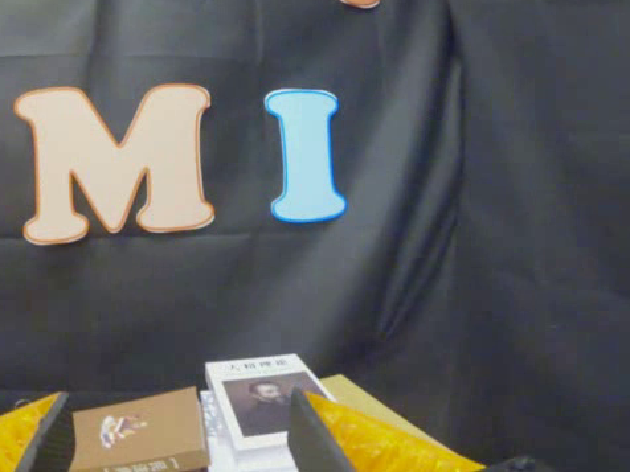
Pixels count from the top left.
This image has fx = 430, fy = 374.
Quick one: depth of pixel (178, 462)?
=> approximately 44.7 cm
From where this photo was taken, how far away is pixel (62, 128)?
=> approximately 65.0 cm
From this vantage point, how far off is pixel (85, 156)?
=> approximately 67.7 cm
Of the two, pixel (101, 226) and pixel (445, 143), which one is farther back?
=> pixel (445, 143)
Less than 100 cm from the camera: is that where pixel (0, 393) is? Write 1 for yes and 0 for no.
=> 1
